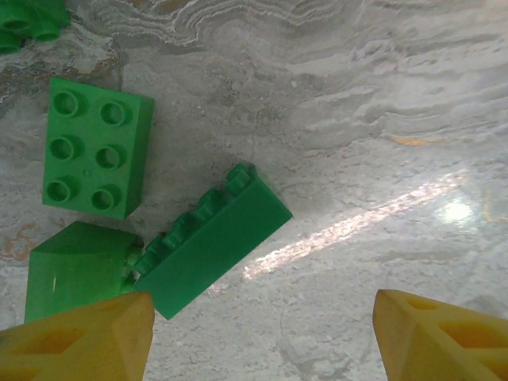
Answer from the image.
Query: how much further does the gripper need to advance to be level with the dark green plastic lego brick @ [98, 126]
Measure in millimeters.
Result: Ignoring sideways offset, the dark green plastic lego brick @ [98, 126] is ahead of the fingertips along the approach axis by 42mm.
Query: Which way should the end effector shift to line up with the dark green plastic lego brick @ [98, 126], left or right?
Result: To reach the dark green plastic lego brick @ [98, 126], the hand has to go left.
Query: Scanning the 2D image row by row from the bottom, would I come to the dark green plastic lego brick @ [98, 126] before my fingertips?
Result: No.
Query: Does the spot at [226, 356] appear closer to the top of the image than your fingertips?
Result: No.
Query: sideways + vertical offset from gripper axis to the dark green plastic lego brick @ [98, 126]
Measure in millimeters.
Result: Aligning the claw with the dark green plastic lego brick @ [98, 126] in the gripper's frame takes 60mm left and 44mm up.
